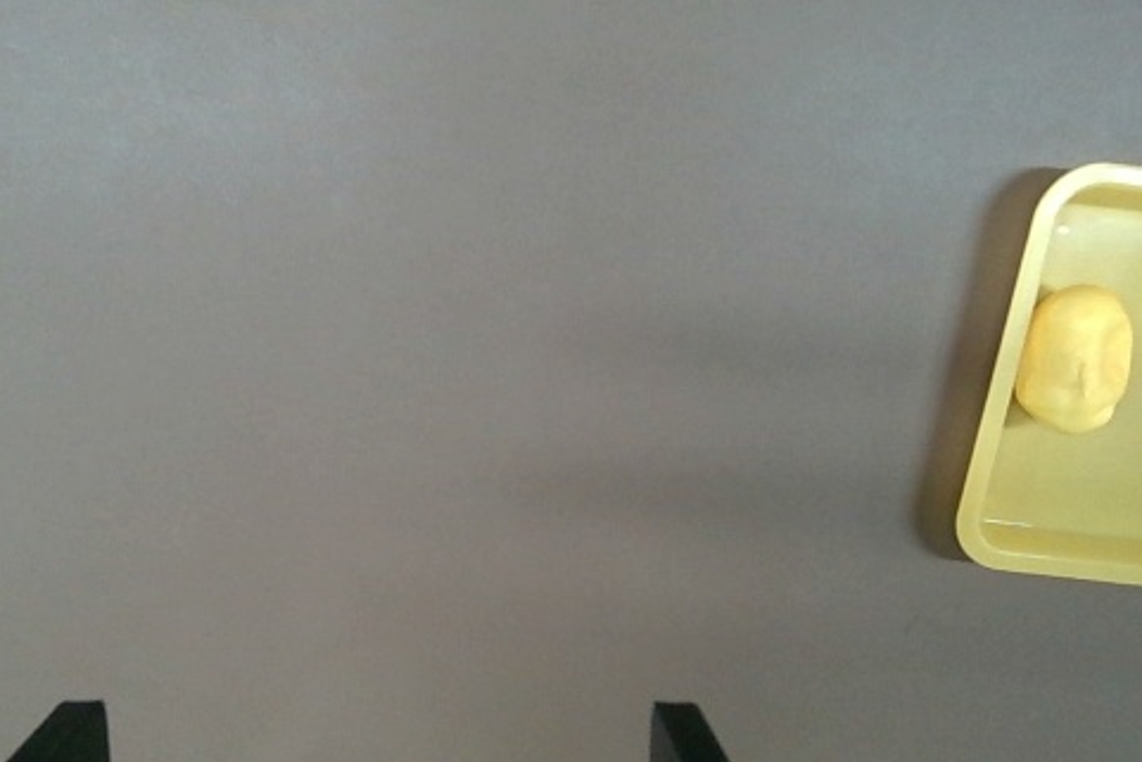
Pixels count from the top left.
> Which way should the wrist camera pan, left or right, to push the potato out of the image soonest?
Left.
> If the potato must leave the photo by the nearest side, which way does it travel, right or left?
Right.
